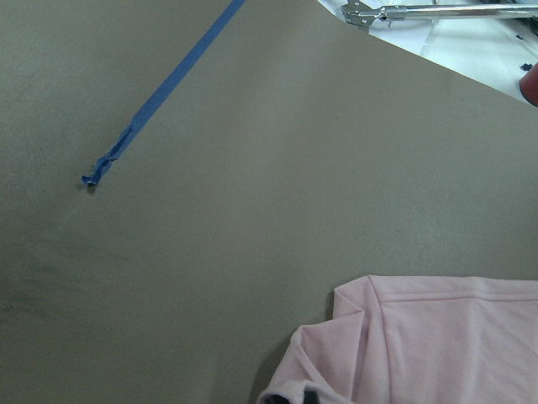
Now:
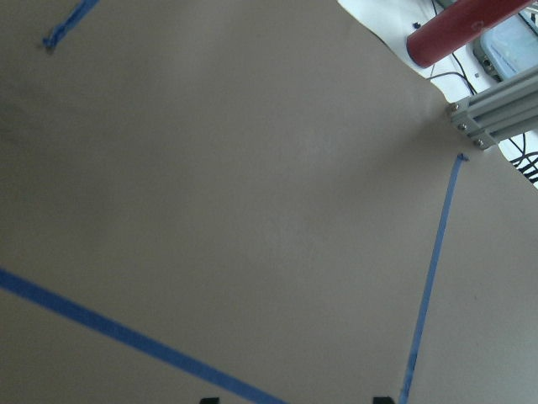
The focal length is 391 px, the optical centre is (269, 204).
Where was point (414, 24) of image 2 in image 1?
[523, 67]
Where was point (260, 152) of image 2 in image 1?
[365, 262]
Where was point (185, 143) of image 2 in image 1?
[261, 269]
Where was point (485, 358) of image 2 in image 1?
out of view
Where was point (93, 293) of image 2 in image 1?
out of view
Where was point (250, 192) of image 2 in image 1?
[363, 324]
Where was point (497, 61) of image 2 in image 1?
out of view
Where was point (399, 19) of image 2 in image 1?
[503, 65]
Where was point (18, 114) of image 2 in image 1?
[53, 273]
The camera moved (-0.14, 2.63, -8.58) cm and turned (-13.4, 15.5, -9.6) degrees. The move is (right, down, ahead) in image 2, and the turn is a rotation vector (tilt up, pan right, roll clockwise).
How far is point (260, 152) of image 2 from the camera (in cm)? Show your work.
Match in image 1: (365, 262)
Lens distortion: small
With the camera's turn undone = (365, 262) rotated by (13.4, -15.5, 9.6) degrees = (254, 176)
Disparity in y = 176 - 152 = 24 px
Pixels from centre = 176 - 204 = -28 px
Depth = (focal length * move down - pixels from centre * move ahead) / disparity = (391 * 2.63 - (-28) * (-8.58)) / 24 = (1028.33 - 240.24) / 24 = 788.09 / 24 = 32.8 cm
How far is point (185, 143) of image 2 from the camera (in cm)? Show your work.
Match in image 1: (261, 269)
Lens distortion: small
With the camera's turn undone = (261, 269) rotated by (13.4, -15.5, 9.6) degrees = (149, 166)
Disparity in x = 149 - 185 = -36 px
Pixels from centre = 149 - 269 = -120 px
Depth = (focal length * move right - pixels from centre * move ahead) / disparity = (391 * (-0.14) - (-120) * (-8.58)) / (-36) = (-54.74 - 1029.6) / (-36) = -1084.34 / (-36) = 30.1 cm
